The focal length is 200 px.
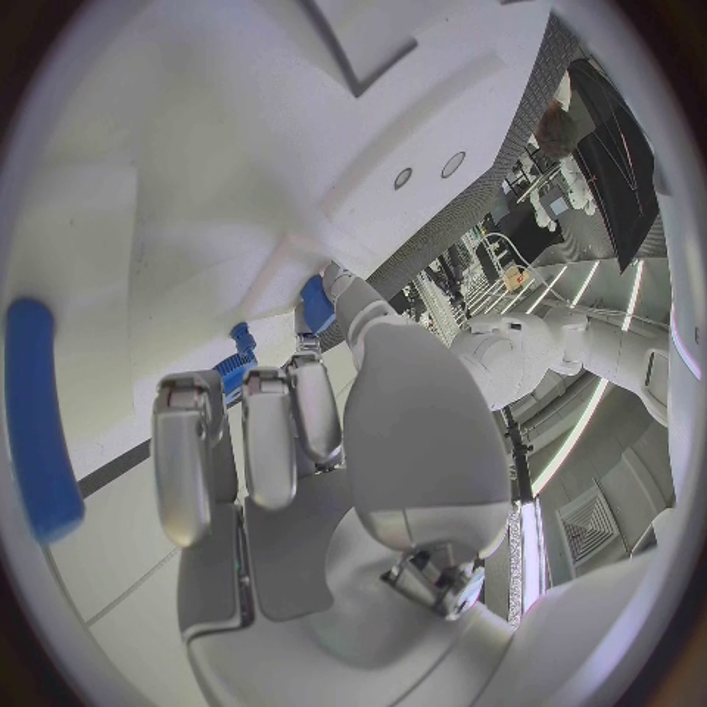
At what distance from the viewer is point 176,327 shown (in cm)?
7.9

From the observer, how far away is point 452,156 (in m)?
0.10

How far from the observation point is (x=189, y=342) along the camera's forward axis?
0.10 metres

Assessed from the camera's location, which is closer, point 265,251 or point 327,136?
point 327,136

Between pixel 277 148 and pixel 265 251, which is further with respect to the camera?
pixel 265 251

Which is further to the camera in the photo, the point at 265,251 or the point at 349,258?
the point at 349,258

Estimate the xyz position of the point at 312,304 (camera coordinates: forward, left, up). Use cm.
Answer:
(12.9, 2.2, 2.6)

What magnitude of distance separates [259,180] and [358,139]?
0.04m

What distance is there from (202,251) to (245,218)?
19 mm

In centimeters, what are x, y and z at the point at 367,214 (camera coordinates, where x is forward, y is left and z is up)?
(11.3, -1.3, 7.0)

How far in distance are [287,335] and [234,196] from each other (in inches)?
6.95

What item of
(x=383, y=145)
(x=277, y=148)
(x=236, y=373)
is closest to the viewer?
(x=277, y=148)

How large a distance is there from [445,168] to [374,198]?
6.1 centimetres

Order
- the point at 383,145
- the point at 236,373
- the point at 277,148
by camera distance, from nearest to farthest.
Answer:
the point at 277,148 → the point at 383,145 → the point at 236,373

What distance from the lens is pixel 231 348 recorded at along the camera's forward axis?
14.8cm

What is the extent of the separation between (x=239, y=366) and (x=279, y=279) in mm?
83

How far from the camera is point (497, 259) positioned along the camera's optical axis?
10.206 feet

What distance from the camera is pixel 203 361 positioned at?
128 mm

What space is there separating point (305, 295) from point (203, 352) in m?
0.08

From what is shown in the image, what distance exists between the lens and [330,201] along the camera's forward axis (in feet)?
0.28

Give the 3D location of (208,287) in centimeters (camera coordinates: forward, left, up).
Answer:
(7.8, 6.5, 2.5)

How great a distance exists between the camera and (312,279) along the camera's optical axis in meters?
0.13

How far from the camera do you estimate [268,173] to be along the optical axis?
0.179 feet
